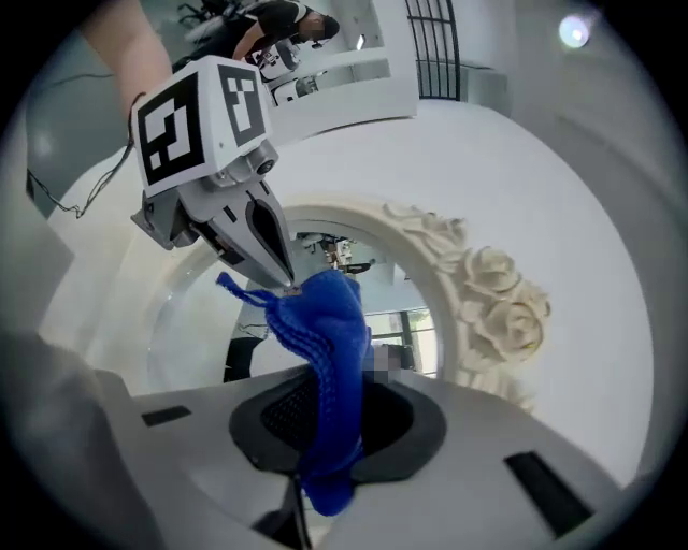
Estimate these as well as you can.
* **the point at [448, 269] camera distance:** 5 in
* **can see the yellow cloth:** nope
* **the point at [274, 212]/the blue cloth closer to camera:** the blue cloth
